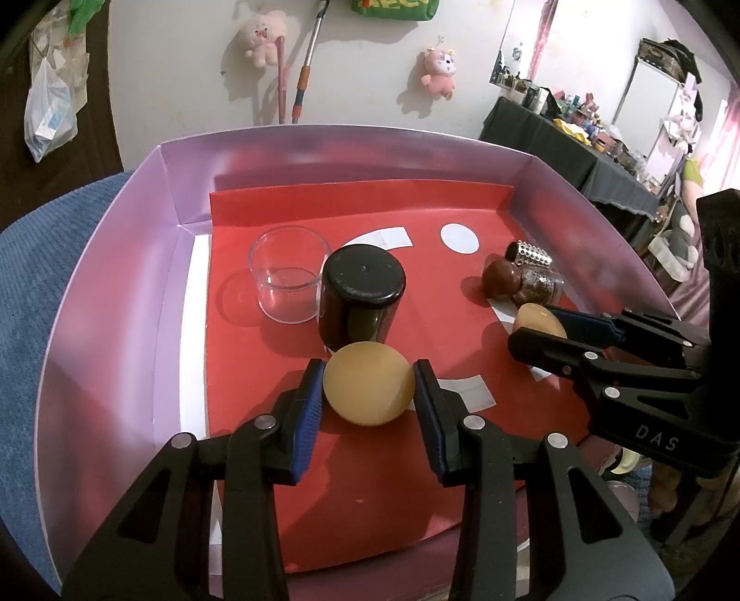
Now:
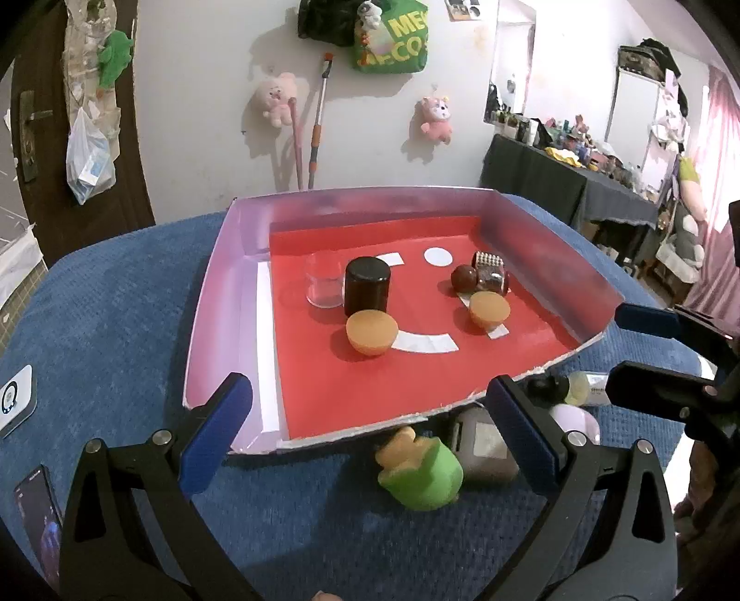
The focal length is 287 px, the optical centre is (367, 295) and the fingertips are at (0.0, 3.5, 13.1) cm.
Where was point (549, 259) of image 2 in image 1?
[591, 254]
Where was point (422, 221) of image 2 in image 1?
[437, 183]
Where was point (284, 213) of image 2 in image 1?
[238, 161]
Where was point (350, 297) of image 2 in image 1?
[332, 317]
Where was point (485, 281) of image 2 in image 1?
[529, 286]
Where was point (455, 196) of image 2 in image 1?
[482, 155]
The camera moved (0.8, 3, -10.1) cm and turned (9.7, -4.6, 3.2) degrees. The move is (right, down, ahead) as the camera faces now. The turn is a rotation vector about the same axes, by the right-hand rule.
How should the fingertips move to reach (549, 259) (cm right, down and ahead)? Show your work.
Same point in image 1: (591, 254)
Lens distortion: too large to triangulate
Depth by eye: about 26.1 cm
Right of the camera: about 19.6 cm
Down from the camera: about -3.9 cm
Offset = (right, down, depth) - fingertips = (19.6, -3.9, 26.1) - (0.0, 3.5, 13.1) = (19.6, -7.4, 13.0) cm
Between the fingers? no
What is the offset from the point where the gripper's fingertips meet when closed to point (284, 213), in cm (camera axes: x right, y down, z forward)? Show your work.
Same point in image 1: (238, 161)
Lens distortion: too large to triangulate
Depth by eye: about 27.8 cm
Right of the camera: about -8.5 cm
Down from the camera: about -8.5 cm
Offset = (right, down, depth) - fingertips = (-8.5, -8.5, 27.8) - (0.0, 3.5, 13.1) = (-8.5, -12.0, 14.7) cm
Between the fingers? no
